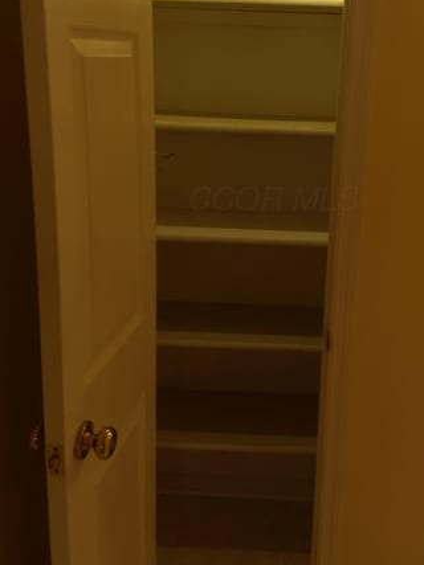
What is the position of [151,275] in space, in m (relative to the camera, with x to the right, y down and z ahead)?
(-0.13, -0.02, 1.30)

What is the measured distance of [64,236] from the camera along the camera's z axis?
0.86 metres

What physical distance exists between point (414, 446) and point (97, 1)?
1200mm

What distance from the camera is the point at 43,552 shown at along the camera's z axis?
1411mm

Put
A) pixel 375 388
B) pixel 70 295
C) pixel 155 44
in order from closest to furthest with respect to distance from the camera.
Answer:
pixel 70 295 → pixel 375 388 → pixel 155 44

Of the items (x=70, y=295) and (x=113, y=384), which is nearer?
(x=70, y=295)

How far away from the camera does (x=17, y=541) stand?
1.25 metres

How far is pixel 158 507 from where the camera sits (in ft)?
7.47

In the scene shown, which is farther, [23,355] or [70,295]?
[23,355]

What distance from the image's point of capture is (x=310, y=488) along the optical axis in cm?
219

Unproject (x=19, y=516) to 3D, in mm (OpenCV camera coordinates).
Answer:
(-360, 436, 1248)

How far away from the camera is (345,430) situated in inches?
55.5

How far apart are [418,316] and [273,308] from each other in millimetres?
905

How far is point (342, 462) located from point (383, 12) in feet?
3.33

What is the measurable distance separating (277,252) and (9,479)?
1.22m

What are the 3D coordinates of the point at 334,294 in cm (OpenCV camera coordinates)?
(27, 2, 129)

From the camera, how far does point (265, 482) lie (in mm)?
2216

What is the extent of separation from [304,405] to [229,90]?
1152mm

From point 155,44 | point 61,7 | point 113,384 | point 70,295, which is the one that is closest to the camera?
point 61,7

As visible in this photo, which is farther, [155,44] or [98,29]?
[155,44]

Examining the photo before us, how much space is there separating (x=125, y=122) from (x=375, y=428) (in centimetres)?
92

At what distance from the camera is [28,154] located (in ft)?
3.63

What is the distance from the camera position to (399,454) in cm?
146
